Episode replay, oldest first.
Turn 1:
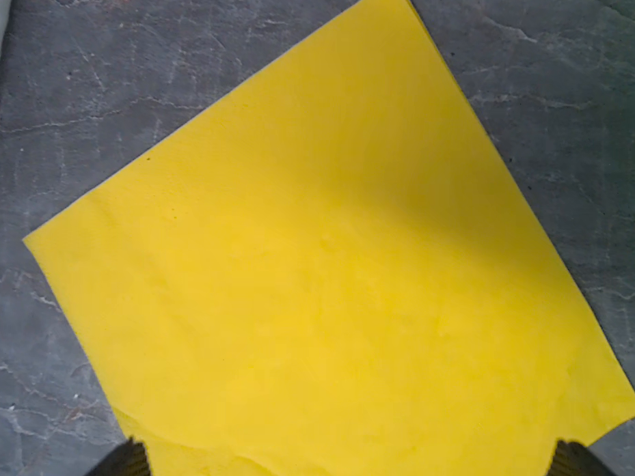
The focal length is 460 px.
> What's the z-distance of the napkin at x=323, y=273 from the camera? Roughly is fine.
About 20 cm.
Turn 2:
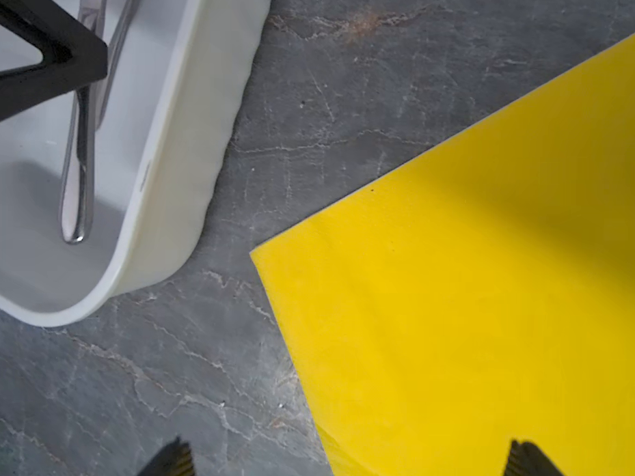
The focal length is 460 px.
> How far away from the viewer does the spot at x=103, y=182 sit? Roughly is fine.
Depth: 28 cm.
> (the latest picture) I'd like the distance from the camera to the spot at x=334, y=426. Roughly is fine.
It's roughly 22 cm from the lens.
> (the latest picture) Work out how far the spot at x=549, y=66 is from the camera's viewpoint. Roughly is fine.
Approximately 18 cm.
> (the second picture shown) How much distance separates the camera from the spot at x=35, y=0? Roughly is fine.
About 17 cm from the camera.
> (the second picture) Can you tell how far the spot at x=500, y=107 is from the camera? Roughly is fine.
19 cm from the camera.
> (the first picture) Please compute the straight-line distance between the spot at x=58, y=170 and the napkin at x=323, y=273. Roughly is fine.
13 cm or so.
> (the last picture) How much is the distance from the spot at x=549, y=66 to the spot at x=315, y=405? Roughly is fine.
I'd say 18 cm.
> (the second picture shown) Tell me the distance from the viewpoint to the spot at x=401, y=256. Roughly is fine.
Maybe 21 cm.
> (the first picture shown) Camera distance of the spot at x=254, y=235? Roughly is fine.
Its depth is about 21 cm.
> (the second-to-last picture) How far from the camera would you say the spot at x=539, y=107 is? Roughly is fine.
The camera is 18 cm from the spot at x=539, y=107.
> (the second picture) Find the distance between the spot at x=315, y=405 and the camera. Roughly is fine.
The spot at x=315, y=405 sits about 22 cm away.
